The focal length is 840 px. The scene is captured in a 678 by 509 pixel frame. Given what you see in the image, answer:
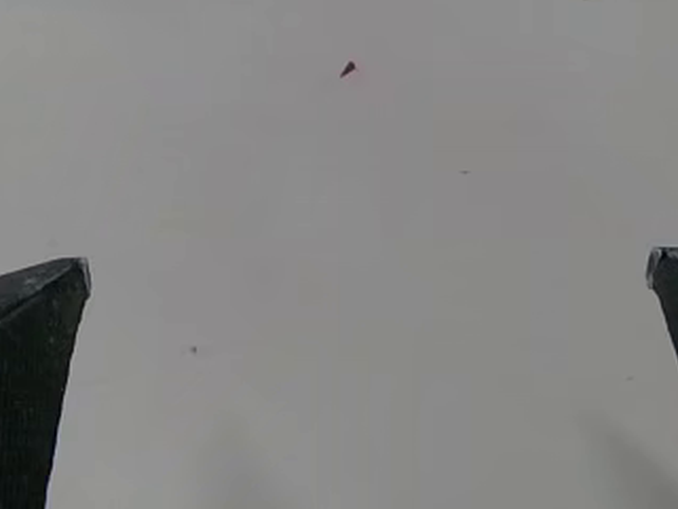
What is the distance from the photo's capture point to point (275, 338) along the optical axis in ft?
0.587

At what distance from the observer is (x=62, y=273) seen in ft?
0.299

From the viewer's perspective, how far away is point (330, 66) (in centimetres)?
23.2

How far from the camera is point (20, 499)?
7.8cm

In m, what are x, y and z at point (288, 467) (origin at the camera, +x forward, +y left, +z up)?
(0.154, 0.009, -0.039)

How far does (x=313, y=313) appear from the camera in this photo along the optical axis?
18.3 centimetres

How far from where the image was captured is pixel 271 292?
0.188 m

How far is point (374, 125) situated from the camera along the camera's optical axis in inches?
8.62

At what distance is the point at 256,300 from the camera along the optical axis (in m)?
0.186

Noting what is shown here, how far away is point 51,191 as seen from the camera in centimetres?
20.9
